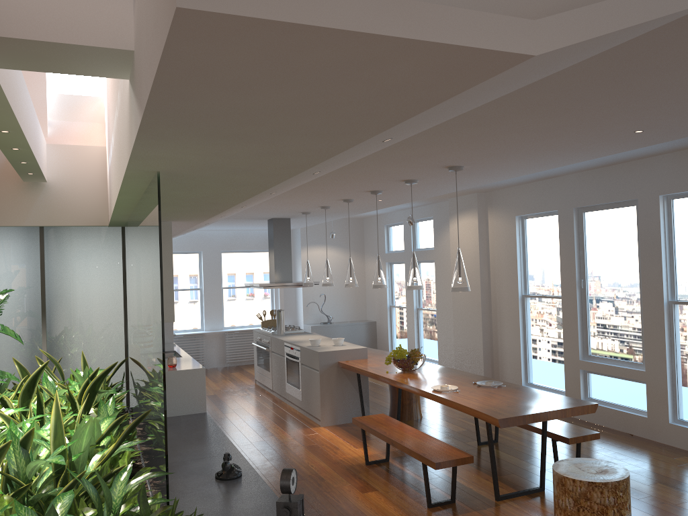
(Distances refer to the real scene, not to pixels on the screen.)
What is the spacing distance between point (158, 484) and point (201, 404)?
2.62 metres

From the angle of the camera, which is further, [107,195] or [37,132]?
[107,195]

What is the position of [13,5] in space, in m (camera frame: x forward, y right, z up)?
(2.04, -1.13, 0.86)

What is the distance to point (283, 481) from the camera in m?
2.41

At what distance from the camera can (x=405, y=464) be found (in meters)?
5.26

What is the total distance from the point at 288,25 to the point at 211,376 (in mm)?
9392

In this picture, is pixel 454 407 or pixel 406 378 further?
pixel 406 378

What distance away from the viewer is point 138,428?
4.84 meters

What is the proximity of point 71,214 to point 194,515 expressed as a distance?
455cm

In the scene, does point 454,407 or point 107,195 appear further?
point 107,195

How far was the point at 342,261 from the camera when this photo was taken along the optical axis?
11453 mm

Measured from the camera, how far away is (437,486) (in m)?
4.71

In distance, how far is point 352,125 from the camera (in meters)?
2.16

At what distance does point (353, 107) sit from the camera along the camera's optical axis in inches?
75.5

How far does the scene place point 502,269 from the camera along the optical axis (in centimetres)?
775

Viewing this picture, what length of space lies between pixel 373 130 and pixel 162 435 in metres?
1.90

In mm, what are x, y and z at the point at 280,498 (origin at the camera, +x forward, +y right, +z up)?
(2461, -262, -992)

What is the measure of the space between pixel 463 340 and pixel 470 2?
7.18m

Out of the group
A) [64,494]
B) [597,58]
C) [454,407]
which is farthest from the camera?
[454,407]

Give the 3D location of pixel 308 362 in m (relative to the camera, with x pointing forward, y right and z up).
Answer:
(6.94, -0.41, -1.22)

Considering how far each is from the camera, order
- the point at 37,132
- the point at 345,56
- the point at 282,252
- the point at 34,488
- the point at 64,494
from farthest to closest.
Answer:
the point at 282,252, the point at 37,132, the point at 34,488, the point at 64,494, the point at 345,56

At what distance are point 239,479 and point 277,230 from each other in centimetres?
517

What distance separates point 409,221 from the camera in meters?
7.98
